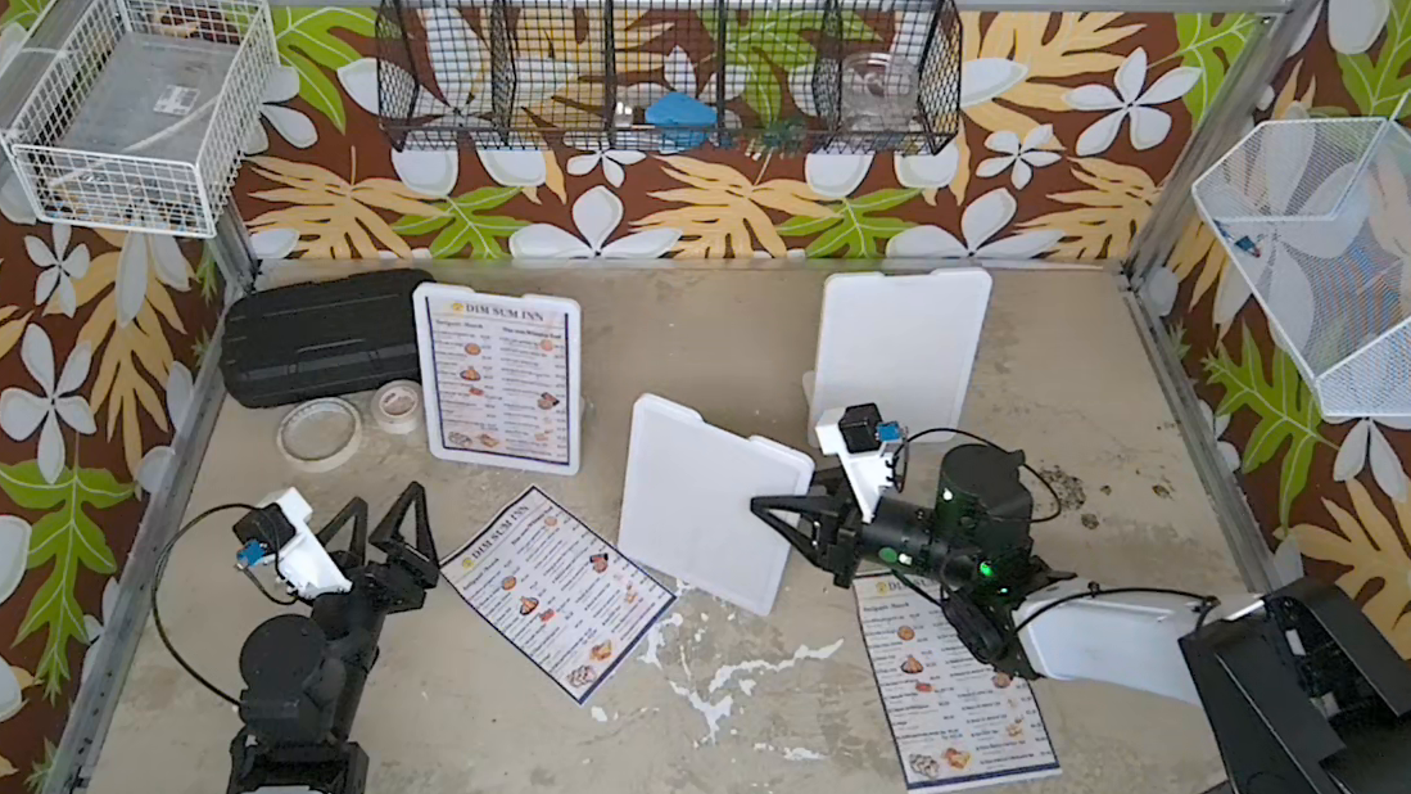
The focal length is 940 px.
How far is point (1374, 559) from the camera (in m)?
0.870
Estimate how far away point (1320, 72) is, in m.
0.952
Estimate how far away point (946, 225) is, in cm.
123.0
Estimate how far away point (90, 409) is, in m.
0.943
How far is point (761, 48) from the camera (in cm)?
99.7
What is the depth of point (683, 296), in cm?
119.2
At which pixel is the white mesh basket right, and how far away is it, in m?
(1394, 271), 0.841 m
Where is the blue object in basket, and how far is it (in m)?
(681, 120), 0.958 m
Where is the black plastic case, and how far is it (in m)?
(286, 342), 1.068 m
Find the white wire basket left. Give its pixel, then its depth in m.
(130, 103), 0.864 m
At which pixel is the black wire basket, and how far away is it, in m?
(545, 44), 1.011 m
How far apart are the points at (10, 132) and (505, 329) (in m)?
0.437
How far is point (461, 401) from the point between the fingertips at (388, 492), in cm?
18.5
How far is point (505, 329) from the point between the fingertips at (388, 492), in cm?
20.1
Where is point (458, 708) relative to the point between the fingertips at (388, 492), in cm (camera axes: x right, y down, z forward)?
5.0, 21.0, 5.8
